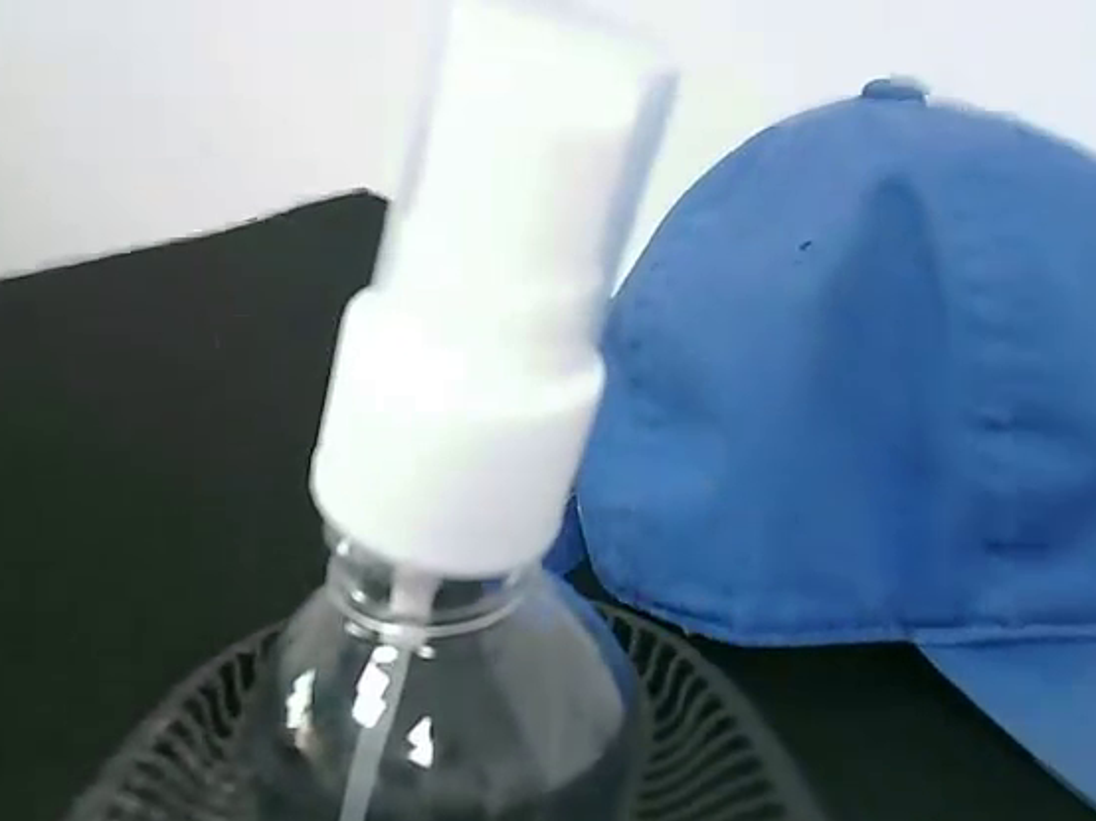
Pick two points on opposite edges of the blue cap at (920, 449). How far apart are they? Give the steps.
Actual span ≈ 12.6 cm
Edges: (851, 643), (1035, 131)
Apparent span = √((1035 − 851)² + (643 − 131)²) = 544 px
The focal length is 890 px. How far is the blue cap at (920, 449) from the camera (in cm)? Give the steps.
Distance from the camera = focal length × actual span / apparent span = 890 × 12.6 / 544 = 20.6 cm
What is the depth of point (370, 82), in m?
0.49
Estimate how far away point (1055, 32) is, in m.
0.32
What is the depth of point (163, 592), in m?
0.23
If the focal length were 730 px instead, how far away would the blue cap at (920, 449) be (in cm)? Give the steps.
Distance from the camera = focal length × actual span / apparent span = 730 × 12.6 / 544 = 16.9 cm
